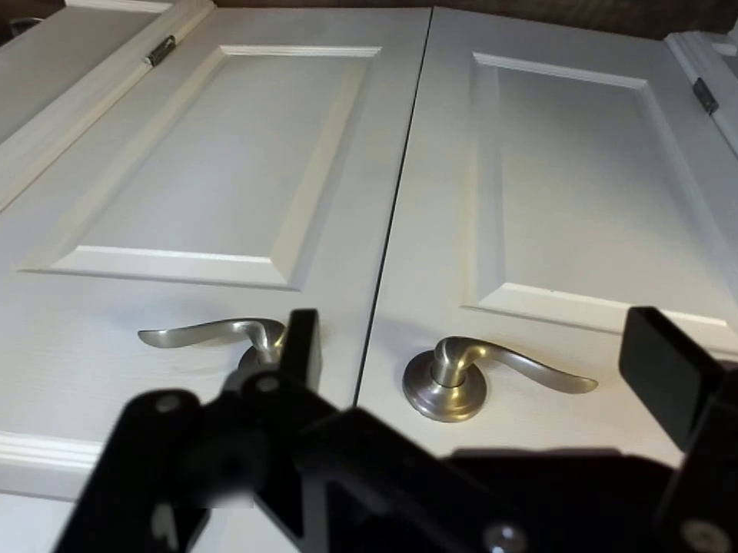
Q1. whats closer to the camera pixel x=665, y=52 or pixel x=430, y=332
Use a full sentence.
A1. In the comparison between pixel x=665, y=52 and pixel x=430, y=332, the closer to the camera is pixel x=430, y=332.

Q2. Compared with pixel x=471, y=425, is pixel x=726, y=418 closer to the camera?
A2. yes

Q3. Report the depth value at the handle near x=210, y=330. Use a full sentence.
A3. The camera sees the handle near x=210, y=330 at a depth of 44.6cm.

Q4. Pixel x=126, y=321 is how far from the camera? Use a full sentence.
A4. The camera is separated from pixel x=126, y=321 by 52.1cm.

